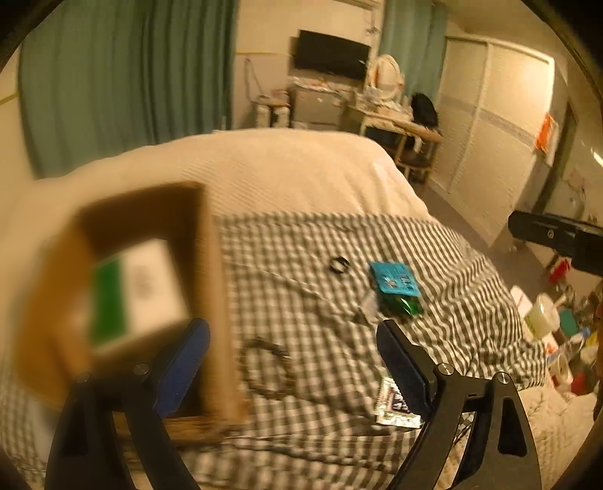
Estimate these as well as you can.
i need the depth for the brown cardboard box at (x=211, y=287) Somewhere near 16.8 cm.
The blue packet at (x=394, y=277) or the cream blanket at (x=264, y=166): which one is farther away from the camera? The cream blanket is the farther one.
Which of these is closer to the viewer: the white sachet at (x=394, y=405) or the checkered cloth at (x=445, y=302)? The white sachet is nearer.
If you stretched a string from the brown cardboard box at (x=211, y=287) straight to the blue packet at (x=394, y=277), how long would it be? Around 27.7 cm, point to point.
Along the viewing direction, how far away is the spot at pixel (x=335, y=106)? I'd say 168.1 cm.
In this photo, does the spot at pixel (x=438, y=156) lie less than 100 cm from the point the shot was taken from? No
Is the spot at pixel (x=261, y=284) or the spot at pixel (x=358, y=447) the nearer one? The spot at pixel (x=358, y=447) is nearer.
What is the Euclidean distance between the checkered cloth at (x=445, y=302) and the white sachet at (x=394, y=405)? Just about 21.6 cm.
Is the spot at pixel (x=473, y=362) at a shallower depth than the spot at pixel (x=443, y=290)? Yes
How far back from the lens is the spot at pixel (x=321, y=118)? Looks like 173.7 cm.
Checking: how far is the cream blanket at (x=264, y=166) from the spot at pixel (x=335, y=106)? Around 168.2 cm, point to point.
